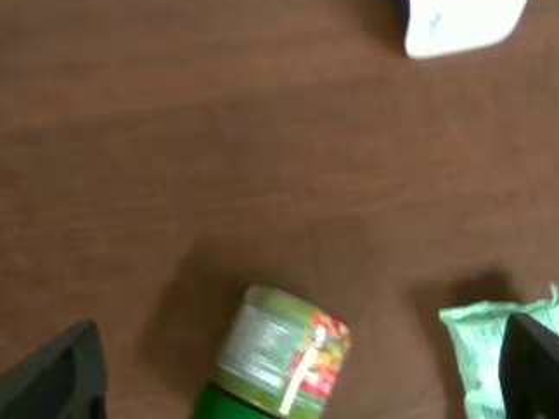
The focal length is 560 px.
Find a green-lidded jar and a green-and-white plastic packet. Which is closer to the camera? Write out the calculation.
Green-lidded jar: at (263, 397), depth ≈ 29.0 cm
Green-and-white plastic packet: at (475, 321), depth ≈ 33.9 cm
Depths: 29.0 < 33.9
Closer to the camera: green-lidded jar
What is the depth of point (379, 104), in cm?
42.4
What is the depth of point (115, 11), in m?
0.44
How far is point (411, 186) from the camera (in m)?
0.40
